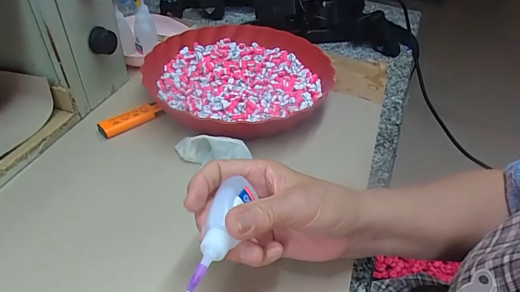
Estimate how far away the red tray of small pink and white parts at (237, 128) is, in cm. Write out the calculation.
Opposite edges: (142, 81), (335, 81)
Physical size ≈ 25.9 cm
Size in the image = 335 - 142 = 193 px
Focal length ≈ 350 px
Depth = focal length · physical size / size in the image = 350 · 25.9 / 193 = 47.0 cm
